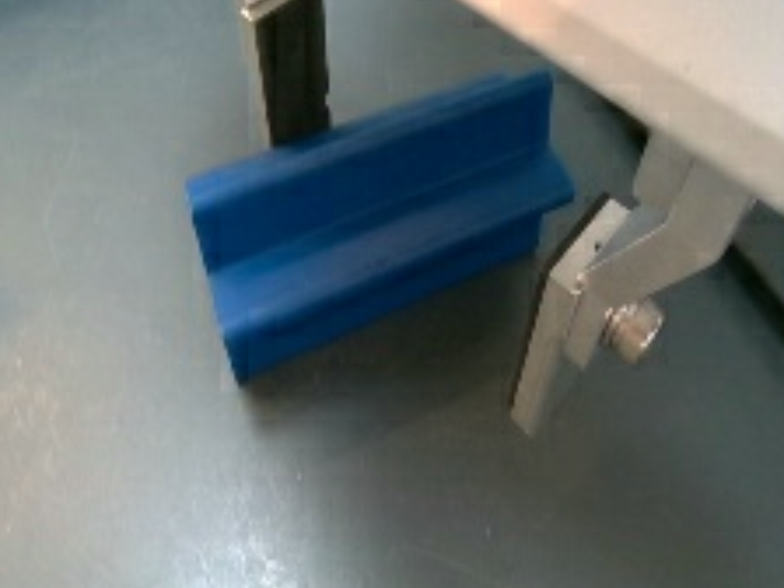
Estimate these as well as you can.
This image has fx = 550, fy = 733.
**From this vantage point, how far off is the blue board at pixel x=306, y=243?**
About 14.5 cm.

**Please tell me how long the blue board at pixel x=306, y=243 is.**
About 9.9 cm.

